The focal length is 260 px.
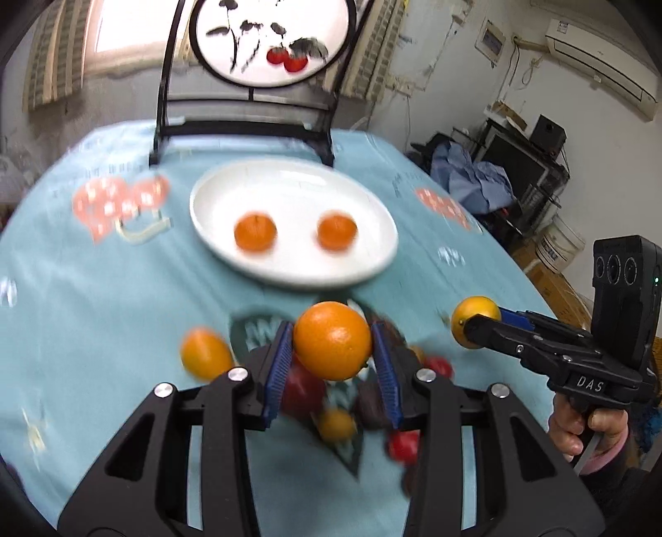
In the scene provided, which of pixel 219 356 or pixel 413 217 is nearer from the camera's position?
pixel 219 356

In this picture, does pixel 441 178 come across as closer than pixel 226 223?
No

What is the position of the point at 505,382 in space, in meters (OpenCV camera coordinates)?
(0.205, 0.142, 0.221)

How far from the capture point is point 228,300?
0.696 ft

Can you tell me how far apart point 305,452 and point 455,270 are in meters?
0.31

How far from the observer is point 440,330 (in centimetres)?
26.0

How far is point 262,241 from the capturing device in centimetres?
24.2

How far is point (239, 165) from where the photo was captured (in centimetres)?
33.9

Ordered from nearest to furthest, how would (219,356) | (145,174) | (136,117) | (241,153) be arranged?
(219,356), (145,174), (241,153), (136,117)

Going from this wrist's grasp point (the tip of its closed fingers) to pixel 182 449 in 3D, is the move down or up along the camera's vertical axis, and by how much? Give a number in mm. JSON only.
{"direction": "down", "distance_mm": 22}

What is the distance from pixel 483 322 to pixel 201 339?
0.18m

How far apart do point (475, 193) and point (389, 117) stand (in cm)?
60.4

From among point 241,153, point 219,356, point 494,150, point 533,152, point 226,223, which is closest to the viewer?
point 219,356

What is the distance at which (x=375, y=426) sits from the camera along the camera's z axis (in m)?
0.15

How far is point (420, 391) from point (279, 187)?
0.35 m

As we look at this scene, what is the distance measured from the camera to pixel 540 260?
1.02 meters

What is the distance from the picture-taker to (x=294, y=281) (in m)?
0.22

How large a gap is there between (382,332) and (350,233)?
181 millimetres

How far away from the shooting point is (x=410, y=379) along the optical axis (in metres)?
0.08

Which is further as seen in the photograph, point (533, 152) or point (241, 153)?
point (533, 152)

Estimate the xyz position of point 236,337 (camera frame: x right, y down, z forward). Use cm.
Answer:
(-7.6, 6.1, 18.7)

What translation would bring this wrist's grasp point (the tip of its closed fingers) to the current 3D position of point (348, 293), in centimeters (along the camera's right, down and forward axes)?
(1.9, -0.2, 13.3)

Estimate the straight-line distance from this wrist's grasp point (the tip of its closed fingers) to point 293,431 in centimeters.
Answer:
9.4

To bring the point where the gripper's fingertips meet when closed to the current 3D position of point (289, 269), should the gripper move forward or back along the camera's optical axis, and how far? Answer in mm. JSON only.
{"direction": "forward", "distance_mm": 123}

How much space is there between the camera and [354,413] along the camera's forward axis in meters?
0.17

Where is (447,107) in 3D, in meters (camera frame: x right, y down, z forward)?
(0.701, -0.929, 1.200)

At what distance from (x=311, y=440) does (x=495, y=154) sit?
1682mm
